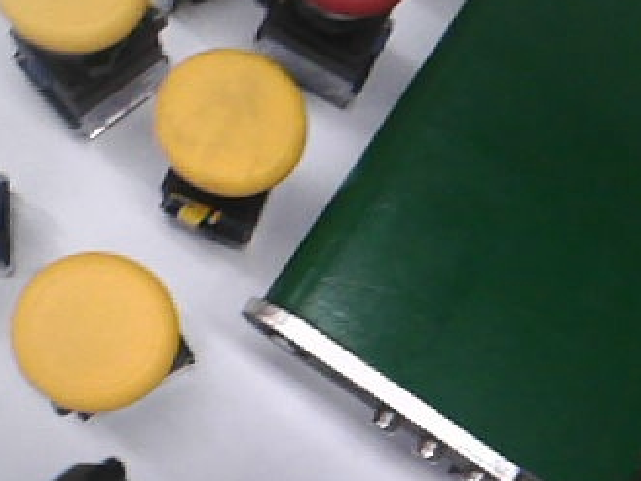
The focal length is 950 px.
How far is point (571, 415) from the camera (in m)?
0.25
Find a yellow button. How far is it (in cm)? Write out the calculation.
Pixel: (230, 110)
Edges: (156, 122), (304, 122)
Apparent size = 304 - 156 = 148 px
True size ≈ 3.6 cm
Depth = focal length × true size / apparent size = 950 × 3.6 / 148 = 23.1 cm
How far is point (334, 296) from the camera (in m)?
0.24
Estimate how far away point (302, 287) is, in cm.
23.9
